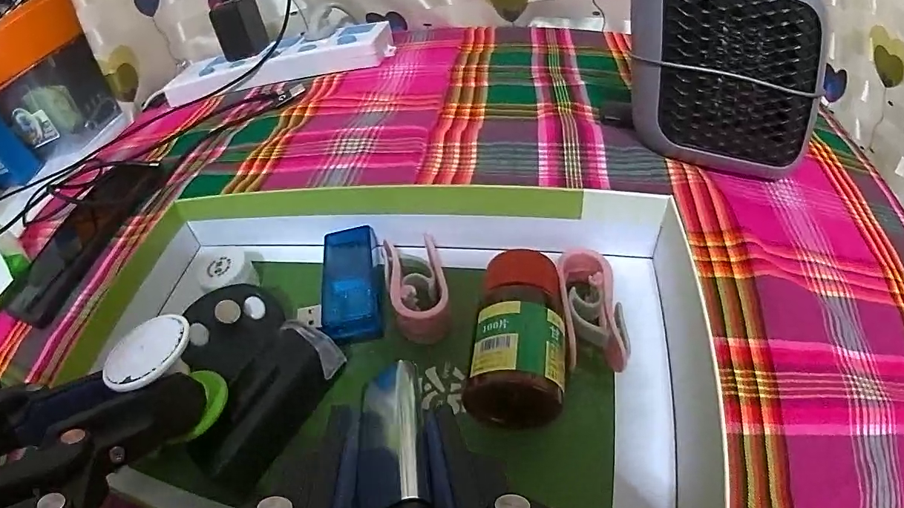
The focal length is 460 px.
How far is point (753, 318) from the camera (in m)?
0.147
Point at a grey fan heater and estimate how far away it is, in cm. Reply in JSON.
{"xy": [728, 53], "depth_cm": 15.2}
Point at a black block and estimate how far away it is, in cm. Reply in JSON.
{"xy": [272, 394], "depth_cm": 14.9}
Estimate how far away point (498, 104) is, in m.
0.292
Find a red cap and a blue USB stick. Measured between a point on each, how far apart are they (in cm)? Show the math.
Red cap: pixel (523, 271), depth: about 14.9 cm
Blue USB stick: pixel (349, 282), depth: about 18.2 cm
Difference across the image: about 6.1 cm
Depth difference = 18.2 - 14.9 = 3.3 cm
Straight-line distance = sqrt(difference across the image^2 + depth difference^2) = sqrt(6.1^2 + 3.3^2) = 6.9 cm
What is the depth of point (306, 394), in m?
0.157
